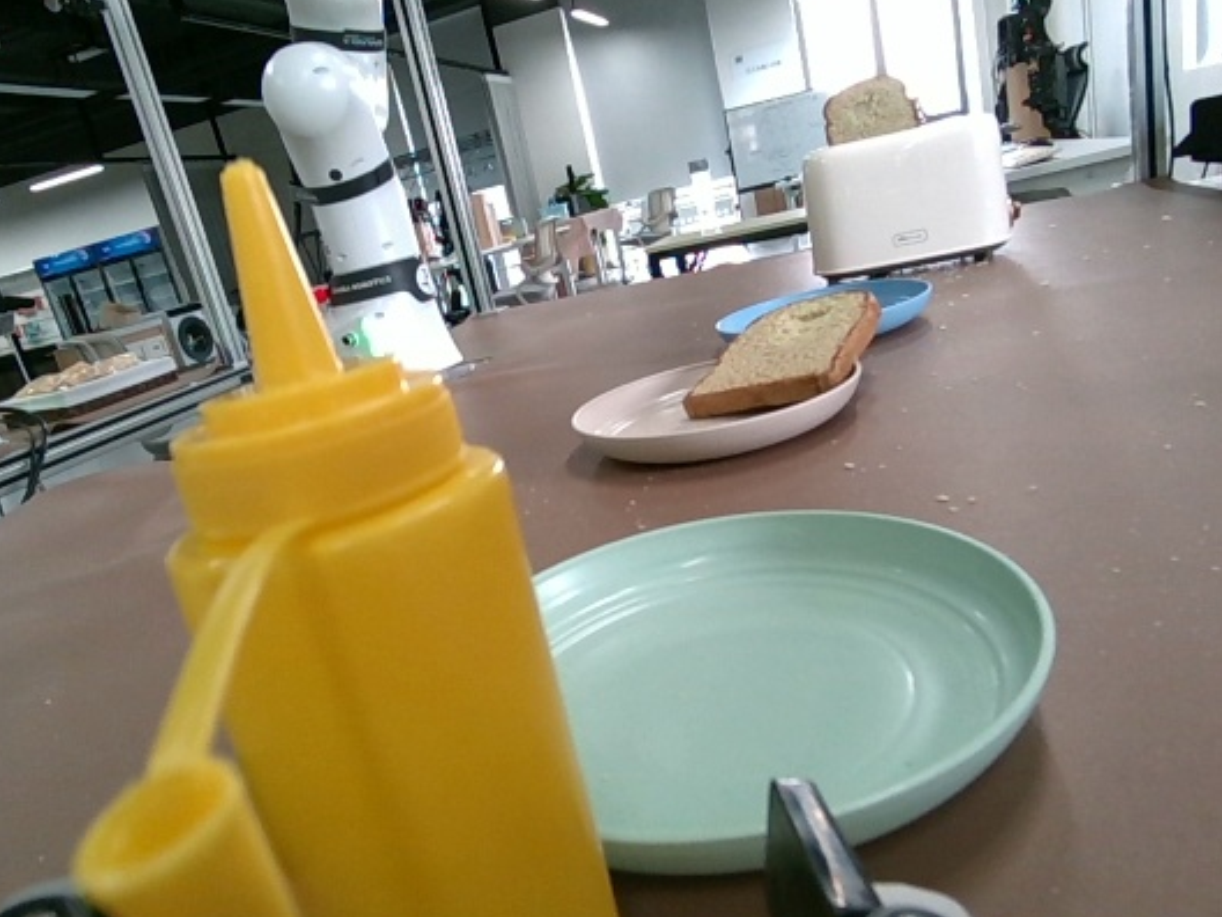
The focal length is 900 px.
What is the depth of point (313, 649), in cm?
9.9
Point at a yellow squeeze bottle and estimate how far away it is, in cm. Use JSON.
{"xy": [415, 825], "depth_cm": 10.7}
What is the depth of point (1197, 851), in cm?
19.9
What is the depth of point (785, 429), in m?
0.532
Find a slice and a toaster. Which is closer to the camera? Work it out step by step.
Slice: pixel (794, 353), depth: about 61.5 cm
Toaster: pixel (915, 195), depth: about 104.1 cm
Comparison: 61.5 < 104.1
Closer: slice
